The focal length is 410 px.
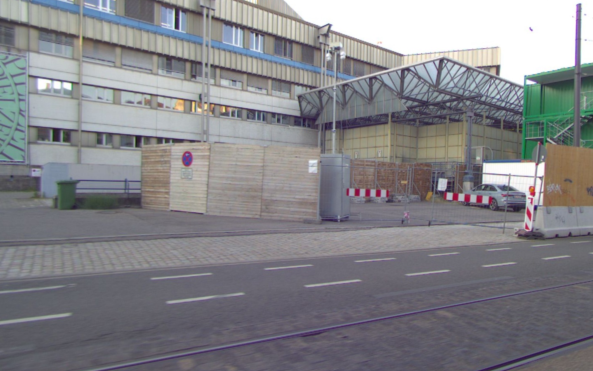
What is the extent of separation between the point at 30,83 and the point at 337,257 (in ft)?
86.6

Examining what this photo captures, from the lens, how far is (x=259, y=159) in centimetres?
1438

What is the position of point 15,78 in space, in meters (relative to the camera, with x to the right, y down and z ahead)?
(-17.04, -6.26, 25.98)

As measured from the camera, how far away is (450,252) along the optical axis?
937 cm

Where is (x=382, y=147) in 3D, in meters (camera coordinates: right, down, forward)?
(7.25, -3.06, 33.63)

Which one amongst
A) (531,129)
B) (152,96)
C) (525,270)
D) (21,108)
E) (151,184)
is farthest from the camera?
(152,96)

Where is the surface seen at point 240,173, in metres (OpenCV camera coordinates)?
(-1.94, -0.40, 14.51)

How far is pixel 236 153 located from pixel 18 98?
19.2 m

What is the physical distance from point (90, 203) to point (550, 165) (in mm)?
16538

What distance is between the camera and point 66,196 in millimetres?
15428

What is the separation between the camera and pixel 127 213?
13.8 m

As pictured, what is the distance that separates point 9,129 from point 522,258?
93.7ft

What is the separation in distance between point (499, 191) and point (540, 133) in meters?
7.15

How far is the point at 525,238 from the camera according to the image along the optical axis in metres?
12.4

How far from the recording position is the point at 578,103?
25.7 m

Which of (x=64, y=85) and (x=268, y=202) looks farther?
(x=64, y=85)

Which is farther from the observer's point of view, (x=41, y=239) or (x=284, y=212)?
(x=284, y=212)

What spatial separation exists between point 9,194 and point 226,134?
55.9 ft

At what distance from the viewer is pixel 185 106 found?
3252 cm

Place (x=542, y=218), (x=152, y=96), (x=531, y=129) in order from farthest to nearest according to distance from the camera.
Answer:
(x=152, y=96)
(x=531, y=129)
(x=542, y=218)

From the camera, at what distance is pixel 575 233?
13.7 meters

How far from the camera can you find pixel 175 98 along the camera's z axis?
110ft

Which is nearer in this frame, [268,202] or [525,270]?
[525,270]
